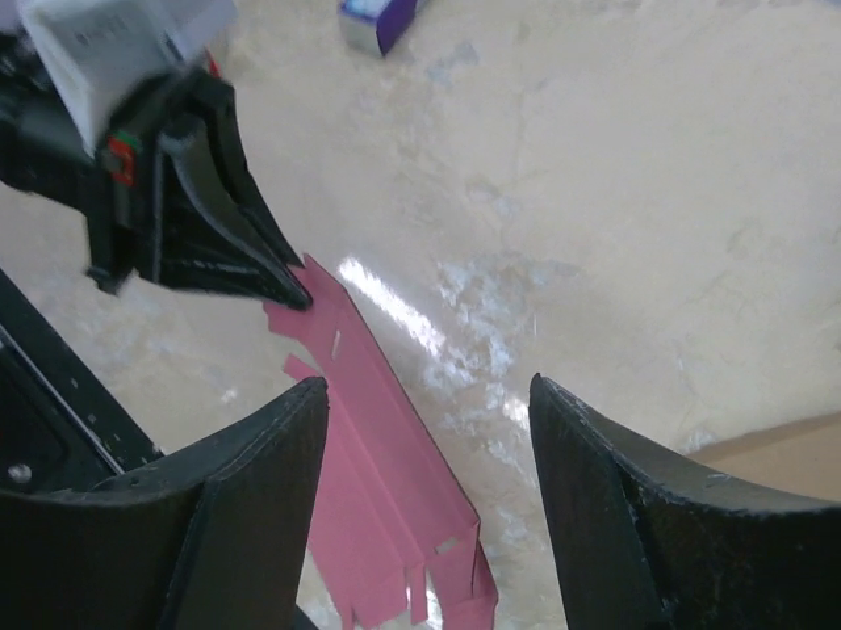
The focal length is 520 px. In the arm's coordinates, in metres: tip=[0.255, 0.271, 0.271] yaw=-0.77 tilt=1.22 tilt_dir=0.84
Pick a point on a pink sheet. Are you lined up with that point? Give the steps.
Pink sheet: at (392, 504)
Where the gripper would land if lowered vertically: (466, 459)
Offset right in the image ≈ -0.038 m
Offset up in the image ≈ -0.033 m
Image right, in the arm's axes = (cos(yaw), sin(yaw)) = (cos(-0.77), sin(-0.77)) = (0.718, -0.696)
Image up, in the arm's axes = (-sin(yaw), cos(yaw)) = (0.696, 0.718)
Move = offset right × image right + offset up × image up = -0.038 × (0.718, -0.696) + (-0.033) × (0.696, 0.718) = (-0.050, 0.003) m
Target = tip + move = (0.255, 0.271) + (-0.050, 0.003) = (0.205, 0.274) m
Distance to move = √((-0.050)² + 0.003²) = 0.050 m
Lined up (within 0.02 m)? 0.050 ≥ 0.02, so no
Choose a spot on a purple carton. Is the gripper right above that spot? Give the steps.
Purple carton: at (372, 25)
Where the gripper would land if lowered vertically: (466, 459)
Offset right in the image ≈ -0.075 m
Offset up in the image ≈ 0.386 m
Image right, in the arm's axes = (cos(yaw), sin(yaw)) = (cos(-0.77), sin(-0.77)) = (0.718, -0.696)
Image up, in the arm's axes = (-sin(yaw), cos(yaw)) = (0.696, 0.718)
Move = offset right × image right + offset up × image up = -0.075 × (0.718, -0.696) + 0.386 × (0.696, 0.718) = (0.215, 0.329) m
Target = tip + move = (0.255, 0.271) + (0.215, 0.329) = (0.470, 0.600) m
Distance to move = √(0.215² + 0.329²) = 0.393 m
Lined up (within 0.02 m)? 0.393 ≥ 0.02, so no
